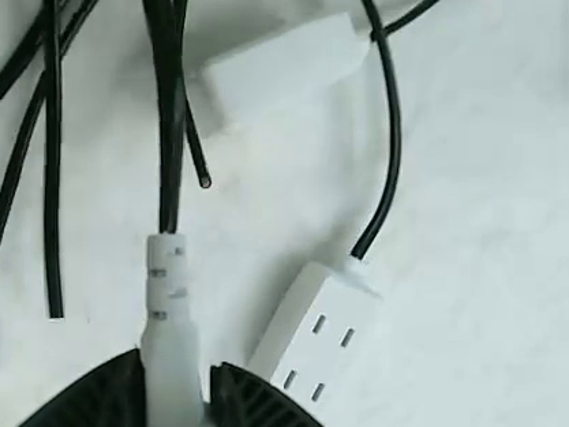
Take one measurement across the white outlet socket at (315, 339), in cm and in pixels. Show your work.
Physical span ≈ 3.1 cm
Edge pixels: (270, 321), (353, 355)
Span in the image = √((353 - 270)² + (355 - 321)²) = 90 px
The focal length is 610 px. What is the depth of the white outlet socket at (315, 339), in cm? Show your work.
Depth = focal length · physical span / span in the image = 610 · 3.1 / 90 = 21.0 cm
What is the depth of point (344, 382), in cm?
23.4
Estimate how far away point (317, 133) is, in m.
0.209
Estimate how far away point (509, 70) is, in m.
0.214
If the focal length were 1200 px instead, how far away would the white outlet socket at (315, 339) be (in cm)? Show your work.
Depth = focal length · physical span / span in the image = 1200 · 3.1 / 90 = 41.3 cm
